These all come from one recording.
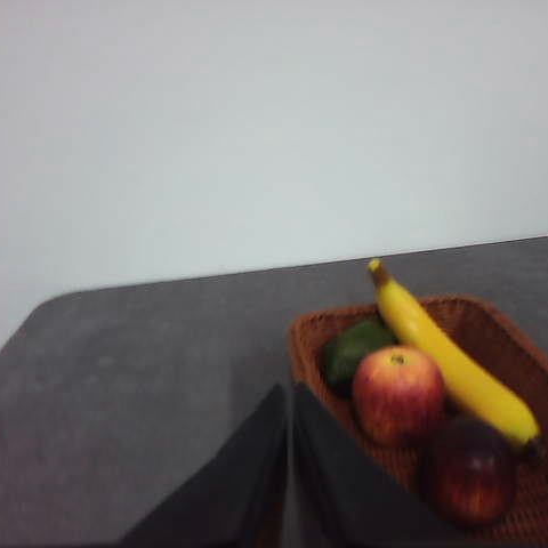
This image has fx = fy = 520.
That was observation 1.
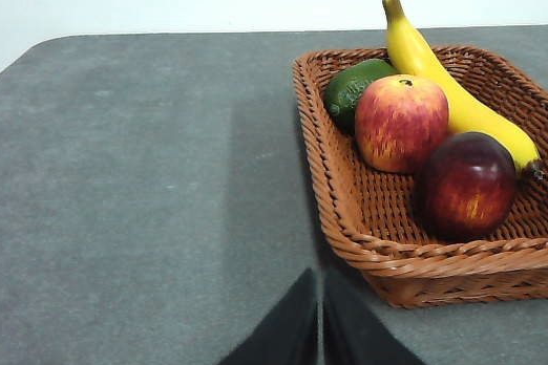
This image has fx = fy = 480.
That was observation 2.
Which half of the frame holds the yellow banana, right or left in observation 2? Right.
